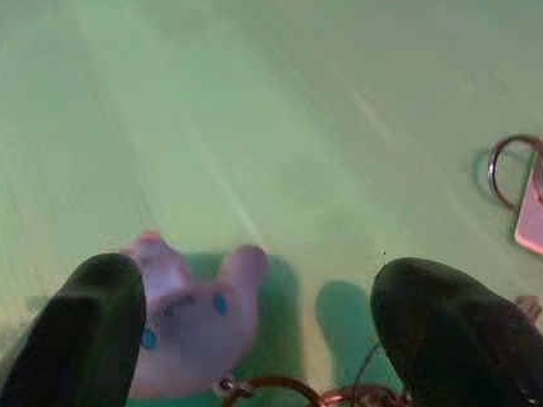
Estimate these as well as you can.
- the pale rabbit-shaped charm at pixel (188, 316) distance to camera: 109 mm
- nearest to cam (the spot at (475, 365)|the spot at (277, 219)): the spot at (475, 365)
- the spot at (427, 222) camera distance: 155 mm
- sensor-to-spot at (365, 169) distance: 165 mm
